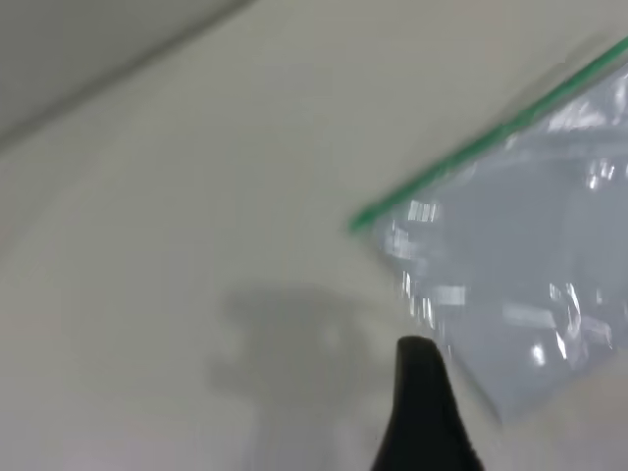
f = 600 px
[request] How far is the spot at 43,419 from me, looking through this camera? Tell me briefly.
[reply] About 0.54 m from the camera.
[request] What's the range from the camera to the spot at 116,444? Tell me briefly.
[reply] Close to 0.54 m.
[request] What is the distance between the camera and the spot at 600,235? Tell me briefly.
[reply] About 0.55 m from the camera.
[request] How far away does the spot at 315,26 sit from the point where this was shot? Tell me briefly.
[reply] About 0.58 m from the camera.
[request] Q: distance between the spot at 315,26 and the spot at 600,235? Tell me briefly.
[reply] The distance is about 0.33 m.
[request] How far would I have to move to get from the spot at 547,183 to the spot at 116,444 in a straight line? Tell me briefly.
[reply] They're about 0.45 m apart.
